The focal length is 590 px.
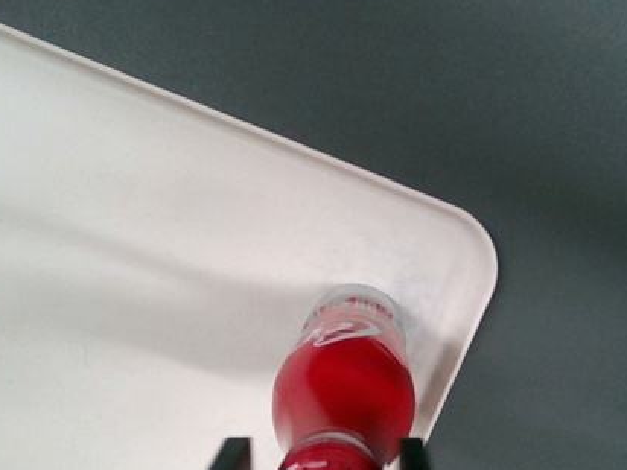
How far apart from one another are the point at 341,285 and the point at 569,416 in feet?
0.479

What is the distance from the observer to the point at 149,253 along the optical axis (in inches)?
12.70

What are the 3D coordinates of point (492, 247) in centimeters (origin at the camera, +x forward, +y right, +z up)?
(29.7, 9.2, -0.6)

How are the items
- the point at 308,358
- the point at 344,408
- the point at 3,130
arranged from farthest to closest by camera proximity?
1. the point at 3,130
2. the point at 308,358
3. the point at 344,408

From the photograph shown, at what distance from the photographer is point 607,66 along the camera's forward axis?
295 millimetres

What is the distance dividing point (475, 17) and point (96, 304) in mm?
252

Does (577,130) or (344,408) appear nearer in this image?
(344,408)

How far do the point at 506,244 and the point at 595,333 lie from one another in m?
0.070

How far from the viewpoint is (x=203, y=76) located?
314 mm

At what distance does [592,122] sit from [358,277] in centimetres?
14.6

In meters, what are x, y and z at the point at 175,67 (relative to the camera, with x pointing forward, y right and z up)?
(0.315, -0.071, 0.087)

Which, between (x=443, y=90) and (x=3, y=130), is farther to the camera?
(x=3, y=130)

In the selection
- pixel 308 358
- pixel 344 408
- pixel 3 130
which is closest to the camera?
pixel 344 408

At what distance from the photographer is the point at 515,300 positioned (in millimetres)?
308

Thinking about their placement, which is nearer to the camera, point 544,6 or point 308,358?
point 308,358

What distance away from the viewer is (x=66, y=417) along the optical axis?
33.3 cm

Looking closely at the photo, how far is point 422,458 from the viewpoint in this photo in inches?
5.06

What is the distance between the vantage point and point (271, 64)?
1.018ft

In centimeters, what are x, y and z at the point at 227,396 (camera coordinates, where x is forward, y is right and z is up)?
(32.4, -4.7, -9.0)

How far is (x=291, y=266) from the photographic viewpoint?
0.316 meters

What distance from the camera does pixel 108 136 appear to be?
0.320 m

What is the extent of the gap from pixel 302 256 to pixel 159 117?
10.4 centimetres

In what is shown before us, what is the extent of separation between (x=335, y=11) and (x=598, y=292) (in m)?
0.203
